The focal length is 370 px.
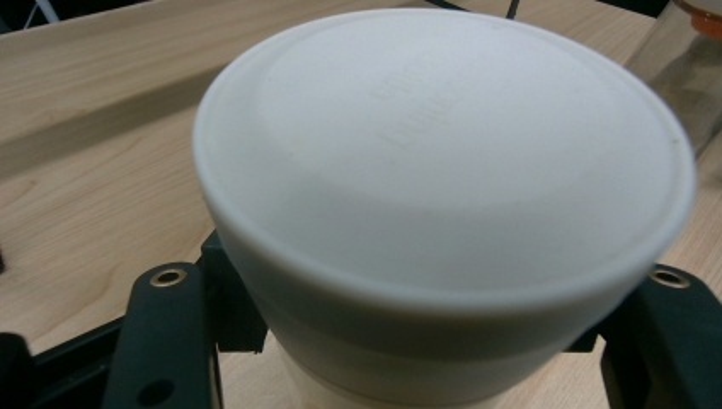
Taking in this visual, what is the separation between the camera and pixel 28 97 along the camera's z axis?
254 mm

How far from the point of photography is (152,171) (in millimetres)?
209

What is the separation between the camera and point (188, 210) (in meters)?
0.19

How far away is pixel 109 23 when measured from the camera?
0.34 metres

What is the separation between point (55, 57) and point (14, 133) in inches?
4.18

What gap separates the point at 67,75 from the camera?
0.28 meters

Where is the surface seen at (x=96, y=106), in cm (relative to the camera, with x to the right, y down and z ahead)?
(-18.0, -6.7, 24.9)

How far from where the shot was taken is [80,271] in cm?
16.4

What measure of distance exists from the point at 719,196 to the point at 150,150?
1.066 feet

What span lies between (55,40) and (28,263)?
25.2 cm

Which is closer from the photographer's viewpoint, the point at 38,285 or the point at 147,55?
the point at 38,285

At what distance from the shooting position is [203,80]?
276 mm

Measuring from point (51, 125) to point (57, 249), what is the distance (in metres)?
0.11

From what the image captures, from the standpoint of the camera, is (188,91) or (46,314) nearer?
(46,314)

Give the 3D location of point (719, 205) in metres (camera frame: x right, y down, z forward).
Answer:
(0.192, 0.000, 0.197)

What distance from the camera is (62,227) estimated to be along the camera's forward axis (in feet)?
0.59

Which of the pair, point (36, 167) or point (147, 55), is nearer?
point (36, 167)

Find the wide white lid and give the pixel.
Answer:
(443, 162)
